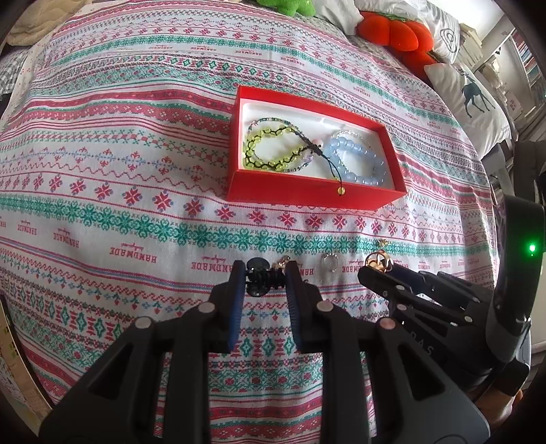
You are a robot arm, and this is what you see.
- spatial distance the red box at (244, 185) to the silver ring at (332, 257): 11.1 cm
